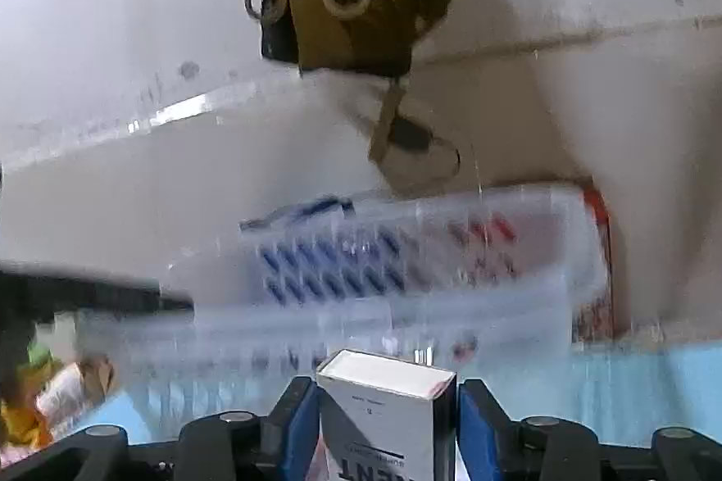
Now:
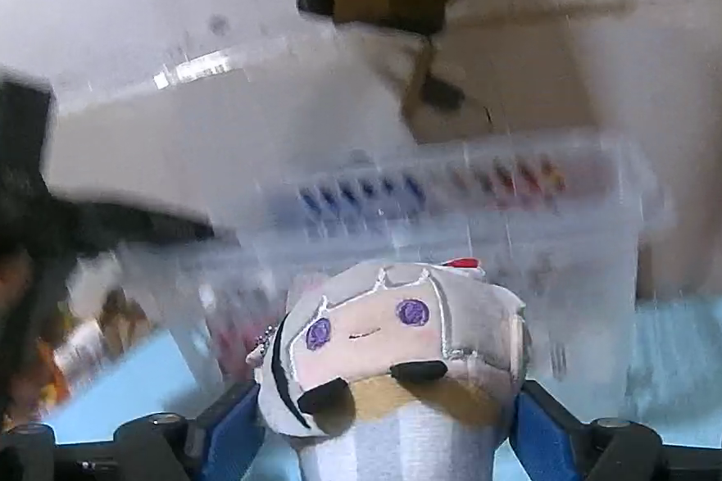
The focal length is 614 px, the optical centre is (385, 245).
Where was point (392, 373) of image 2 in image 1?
moved
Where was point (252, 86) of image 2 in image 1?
[222, 131]
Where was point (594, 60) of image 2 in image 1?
[563, 94]
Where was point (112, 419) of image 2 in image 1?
hidden
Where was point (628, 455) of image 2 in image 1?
on the gripper
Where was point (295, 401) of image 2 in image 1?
moved
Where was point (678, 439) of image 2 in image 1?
out of view
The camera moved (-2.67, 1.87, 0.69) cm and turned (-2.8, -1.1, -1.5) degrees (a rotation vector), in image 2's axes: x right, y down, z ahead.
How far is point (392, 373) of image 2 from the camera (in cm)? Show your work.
Same point in image 1: it moved, so can't triangulate
Depth by eye ~ 11.4 cm
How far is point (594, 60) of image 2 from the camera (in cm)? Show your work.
Same point in image 1: (563, 94)
Lens distortion: too large to triangulate
Depth by eye ~ 102.0 cm
